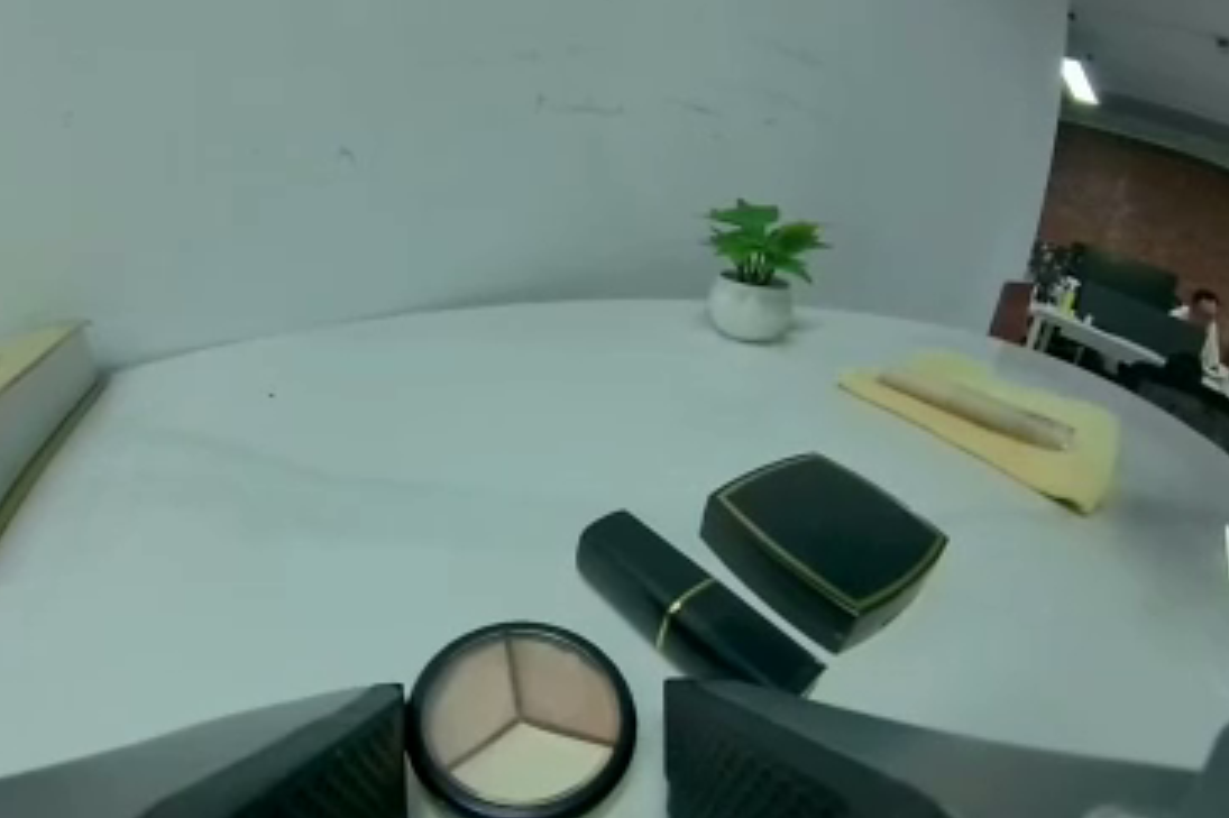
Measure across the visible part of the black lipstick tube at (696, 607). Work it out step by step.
True size ≈ 2.4 cm
Edge pixels: (662, 652), (718, 580)
Apparent size = √((718 - 662)² + (652 - 580)²) = 91 px
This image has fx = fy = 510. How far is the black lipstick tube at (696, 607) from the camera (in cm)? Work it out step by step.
Distance = focal length × true size / apparent size = 510 × 2.4 / 91 = 13.5 cm
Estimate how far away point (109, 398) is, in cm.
26.0
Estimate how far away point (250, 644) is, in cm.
12.8
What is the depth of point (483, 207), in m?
0.39
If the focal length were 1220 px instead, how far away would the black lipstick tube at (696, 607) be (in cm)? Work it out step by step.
Distance = focal length × true size / apparent size = 1220 × 2.4 / 91 = 32.2 cm
